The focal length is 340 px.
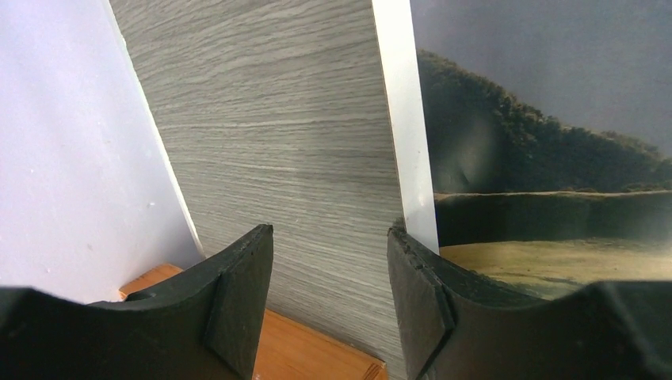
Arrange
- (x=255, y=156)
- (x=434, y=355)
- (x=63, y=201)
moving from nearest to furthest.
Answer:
(x=434, y=355)
(x=255, y=156)
(x=63, y=201)

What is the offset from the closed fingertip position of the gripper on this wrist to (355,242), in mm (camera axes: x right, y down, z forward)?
(12, 7, 19)

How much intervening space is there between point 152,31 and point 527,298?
0.737ft

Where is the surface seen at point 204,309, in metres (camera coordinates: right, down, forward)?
(-0.028, 0.025, 0.072)

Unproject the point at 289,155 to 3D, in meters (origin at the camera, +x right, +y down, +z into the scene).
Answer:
(-0.023, -0.018, 0.170)

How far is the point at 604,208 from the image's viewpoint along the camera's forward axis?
0.320 ft

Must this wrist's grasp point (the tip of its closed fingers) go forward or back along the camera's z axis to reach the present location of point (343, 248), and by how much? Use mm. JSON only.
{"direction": "forward", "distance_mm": 26}

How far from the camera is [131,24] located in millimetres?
206

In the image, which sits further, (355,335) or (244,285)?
(355,335)

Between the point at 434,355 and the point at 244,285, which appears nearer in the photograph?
the point at 434,355

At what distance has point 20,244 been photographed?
259mm

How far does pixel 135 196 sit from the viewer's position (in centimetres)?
32.3

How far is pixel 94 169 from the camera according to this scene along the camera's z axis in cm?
29.3

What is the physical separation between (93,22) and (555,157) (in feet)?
1.129

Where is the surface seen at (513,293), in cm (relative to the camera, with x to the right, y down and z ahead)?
(4.1, 2.3, 7.8)

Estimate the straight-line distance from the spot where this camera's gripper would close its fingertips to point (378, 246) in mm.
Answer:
26

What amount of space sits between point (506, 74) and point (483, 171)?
31 millimetres

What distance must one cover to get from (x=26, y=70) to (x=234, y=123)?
0.193 metres

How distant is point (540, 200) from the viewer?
0.107 meters

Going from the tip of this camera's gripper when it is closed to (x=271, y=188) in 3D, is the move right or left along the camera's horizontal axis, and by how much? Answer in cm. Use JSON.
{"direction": "left", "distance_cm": 3.3}

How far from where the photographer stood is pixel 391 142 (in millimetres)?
132

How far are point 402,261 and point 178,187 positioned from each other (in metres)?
0.203

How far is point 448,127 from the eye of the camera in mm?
114

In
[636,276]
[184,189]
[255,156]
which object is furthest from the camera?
[184,189]

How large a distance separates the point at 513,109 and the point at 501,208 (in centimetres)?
3.3

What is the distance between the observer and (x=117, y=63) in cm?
29.6
